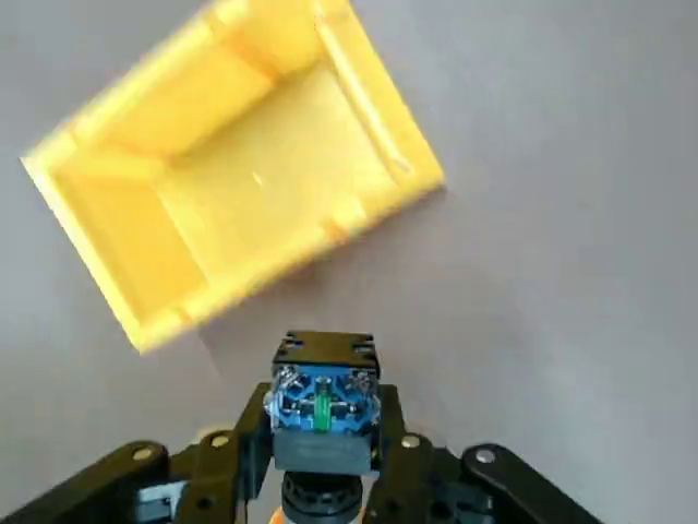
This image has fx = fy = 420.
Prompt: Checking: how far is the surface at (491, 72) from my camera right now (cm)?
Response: It's roughly 22.8 cm from the lens.

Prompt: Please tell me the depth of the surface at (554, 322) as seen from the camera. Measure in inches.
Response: About 9.7 in from the camera.

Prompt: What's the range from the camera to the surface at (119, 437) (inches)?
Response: The depth is 12.7 in.

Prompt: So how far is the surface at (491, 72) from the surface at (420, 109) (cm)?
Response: ~4.2 cm

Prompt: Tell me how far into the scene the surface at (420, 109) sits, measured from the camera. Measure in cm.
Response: Around 23.8 cm.

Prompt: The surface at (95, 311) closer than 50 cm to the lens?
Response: Yes

